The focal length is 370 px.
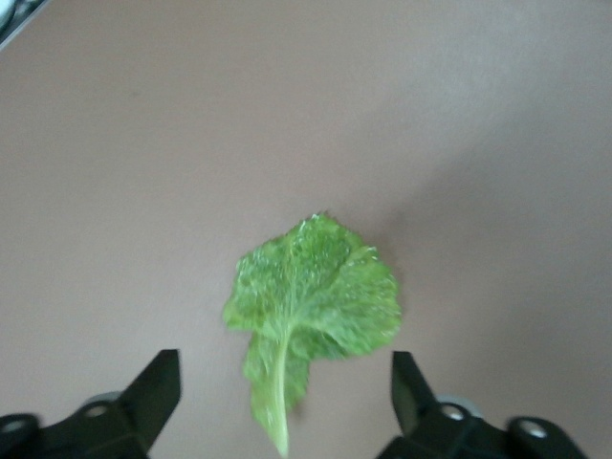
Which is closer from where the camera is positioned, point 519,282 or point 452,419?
point 452,419

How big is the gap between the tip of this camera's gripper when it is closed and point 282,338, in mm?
115

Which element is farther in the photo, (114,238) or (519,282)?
(114,238)

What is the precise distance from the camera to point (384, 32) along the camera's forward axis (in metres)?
0.283

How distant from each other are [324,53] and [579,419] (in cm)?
34.0

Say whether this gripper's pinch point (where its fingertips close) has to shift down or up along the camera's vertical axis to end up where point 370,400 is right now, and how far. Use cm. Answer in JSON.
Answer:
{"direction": "down", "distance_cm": 6.8}

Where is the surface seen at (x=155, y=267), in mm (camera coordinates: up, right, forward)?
(-27, -124, 298)

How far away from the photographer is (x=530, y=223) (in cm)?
27.8

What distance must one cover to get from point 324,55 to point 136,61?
0.152 meters

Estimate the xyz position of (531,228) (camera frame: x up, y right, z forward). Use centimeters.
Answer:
(0.4, 16.8, 27.8)

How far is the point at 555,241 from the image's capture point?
0.277 meters

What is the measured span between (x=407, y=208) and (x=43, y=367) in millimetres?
325

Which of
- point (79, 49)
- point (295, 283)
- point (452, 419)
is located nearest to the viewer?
point (452, 419)

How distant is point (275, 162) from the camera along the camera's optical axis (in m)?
0.290

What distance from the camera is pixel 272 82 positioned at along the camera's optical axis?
0.949 ft

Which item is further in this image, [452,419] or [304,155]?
[304,155]

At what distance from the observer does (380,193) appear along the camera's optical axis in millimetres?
285

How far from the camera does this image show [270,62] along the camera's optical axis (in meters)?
0.289

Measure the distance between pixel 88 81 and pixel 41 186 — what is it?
0.095 meters

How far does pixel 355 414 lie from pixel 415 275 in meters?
0.119

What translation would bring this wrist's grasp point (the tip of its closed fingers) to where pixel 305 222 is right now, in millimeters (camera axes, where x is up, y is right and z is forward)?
(71, 8, 118)

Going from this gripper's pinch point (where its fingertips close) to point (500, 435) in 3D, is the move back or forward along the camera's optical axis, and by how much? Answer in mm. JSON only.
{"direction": "back", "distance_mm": 63}

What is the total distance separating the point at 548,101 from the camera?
275mm

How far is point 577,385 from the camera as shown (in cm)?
27.8

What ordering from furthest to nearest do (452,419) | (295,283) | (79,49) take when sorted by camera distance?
1. (79,49)
2. (295,283)
3. (452,419)

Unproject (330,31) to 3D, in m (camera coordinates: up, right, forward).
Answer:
(0.157, 0.017, 0.285)

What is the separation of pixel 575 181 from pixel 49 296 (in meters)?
0.426
